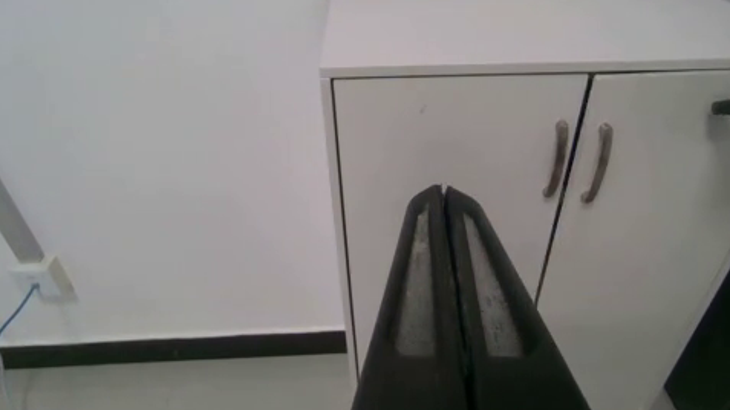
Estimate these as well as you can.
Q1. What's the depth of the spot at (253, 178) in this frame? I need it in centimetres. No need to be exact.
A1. 91 centimetres.

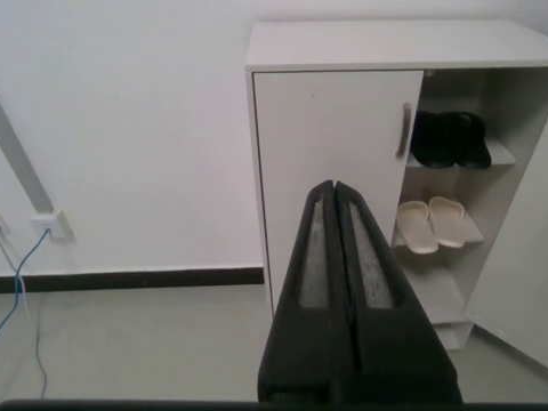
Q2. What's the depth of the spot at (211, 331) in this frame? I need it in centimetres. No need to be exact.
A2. 114 centimetres.

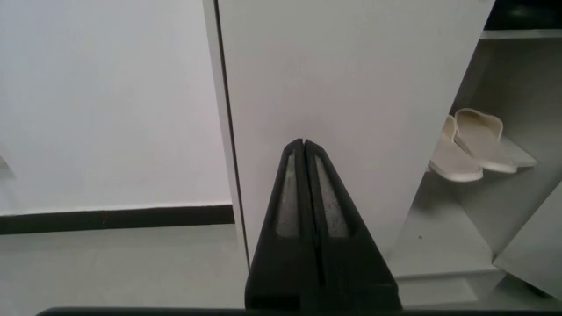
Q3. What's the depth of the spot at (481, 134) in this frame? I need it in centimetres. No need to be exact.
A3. 53 centimetres.

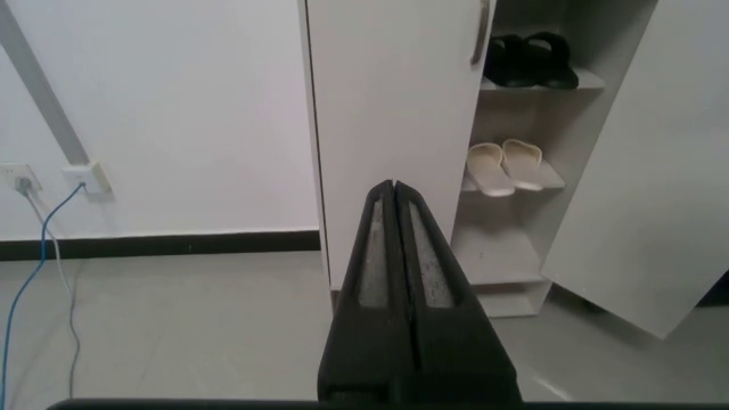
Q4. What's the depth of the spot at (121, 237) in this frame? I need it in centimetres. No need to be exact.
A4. 108 centimetres.

